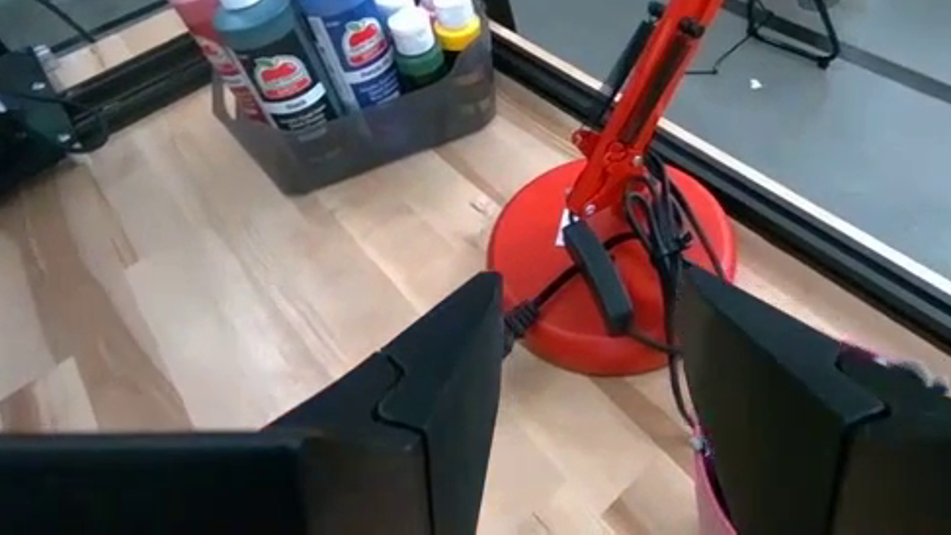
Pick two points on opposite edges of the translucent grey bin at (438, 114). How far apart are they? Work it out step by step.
Actual span ≈ 18.2 cm
Edges: (240, 144), (492, 90)
Span in pixels = √((492 - 240)² + (144 - 90)²) = 258 px
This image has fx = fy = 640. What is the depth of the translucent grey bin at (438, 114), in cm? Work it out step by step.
Depth = focal length · actual span / span in pixels = 640 · 18.2 / 258 = 45.1 cm
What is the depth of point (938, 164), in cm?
148.1
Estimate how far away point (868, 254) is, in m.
0.35
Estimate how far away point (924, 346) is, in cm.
32.7
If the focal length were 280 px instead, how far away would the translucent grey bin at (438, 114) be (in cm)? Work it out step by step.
Depth = focal length · actual span / span in pixels = 280 · 18.2 / 258 = 19.8 cm
